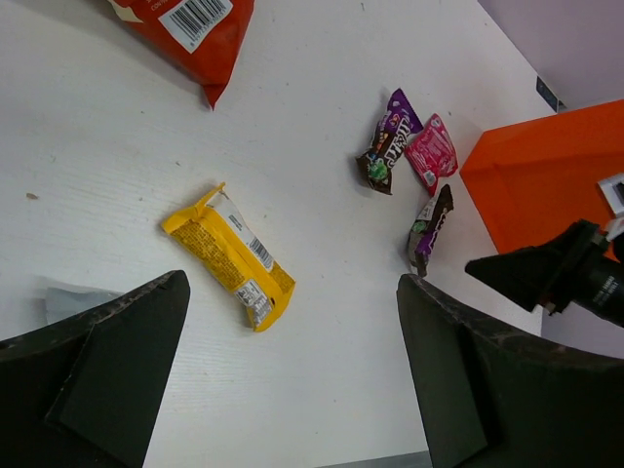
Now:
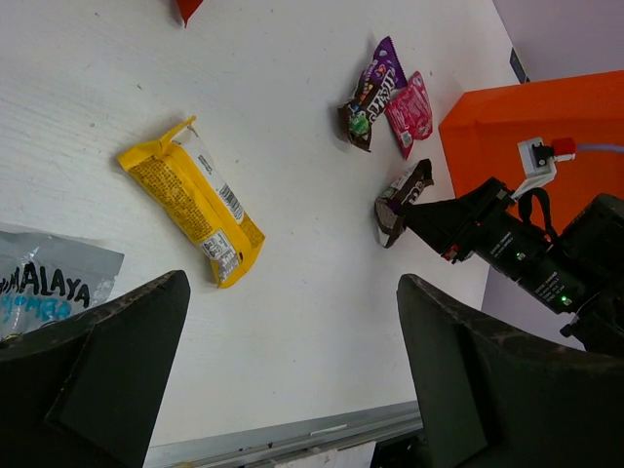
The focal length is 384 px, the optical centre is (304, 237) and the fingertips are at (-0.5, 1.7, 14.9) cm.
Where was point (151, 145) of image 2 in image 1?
[189, 211]
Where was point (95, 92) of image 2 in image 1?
[142, 172]
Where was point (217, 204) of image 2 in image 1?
[247, 256]
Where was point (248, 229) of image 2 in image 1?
[277, 276]
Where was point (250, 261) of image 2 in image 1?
[282, 306]
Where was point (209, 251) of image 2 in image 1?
[243, 298]
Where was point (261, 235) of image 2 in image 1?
[291, 281]
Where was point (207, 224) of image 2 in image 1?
[239, 275]
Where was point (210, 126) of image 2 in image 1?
[239, 188]
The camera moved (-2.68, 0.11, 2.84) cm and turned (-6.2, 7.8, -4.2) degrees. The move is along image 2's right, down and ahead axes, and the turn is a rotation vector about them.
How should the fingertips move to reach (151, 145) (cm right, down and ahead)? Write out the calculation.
Same point in image 1: (189, 211)
Lens distortion: small
Corrected for the turn = (189, 211) rotated by (6.2, -7.8, 4.2) degrees = (131, 155)
Shift in x = 131 − 151 = -20 px
Pixels from centre = 131 − 304 = -173 px
Depth = (focal length × move right − pixels from centre × move ahead) ÷ shift = (384 × (-2.68) − (-173) × 2.84) ÷ (-20) = (-1029.12 − (-491.32)) ÷ (-20) = -537.8 ÷ (-20) = 26.9 cm
Right of the camera = (x − centre x) × depth ÷ focal length = (151 − 304) × 26.9 ÷ 384 = -10.7 cm
Down from the camera = (y − centre y) × depth ÷ focal length = (145 − 237) × 26.9 ÷ 384 = -6.4 cm
From the fingertips = (right, down, depth) − fingertips = (-10.7, -6.4, 26.9) − (-0.5, 1.7, 14.9) = (-10.2, -8.1, 12.0) cm
Is that point where the fingertips would close? no
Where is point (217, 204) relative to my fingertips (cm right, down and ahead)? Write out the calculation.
Same point in image 1: (247, 256)
Lens distortion: small
Corrected for the turn = (247, 256) rotated by (6.2, -7.8, 4.2) degrees = (192, 208)
Shift in x = 192 − 217 = -25 px
Pixels from centre = 192 − 304 = -112 px
Depth = (focal length × move right − pixels from centre × move ahead) ÷ shift = (384 × (-2.68) − (-112) × 2.84) ÷ (-25) = (-1029.12 − (-318.08)) ÷ (-25) = -711.04 ÷ (-25) = 28.4 cm
Right of the camera = (x − centre x) × depth ÷ focal length = (217 − 304) × 28.4 ÷ 384 = -6.4 cm
Down from the camera = (y − centre y) × depth ÷ focal length = (204 − 237) × 28.4 ÷ 384 = -2.4 cm
From the fingertips = (right, down, depth) − fingertips = (-6.4, -2.4, 28.4) − (-0.5, 1.7, 14.9) = (-5.9, -4.1, 13.5) cm
Is that point where the fingertips would close? no
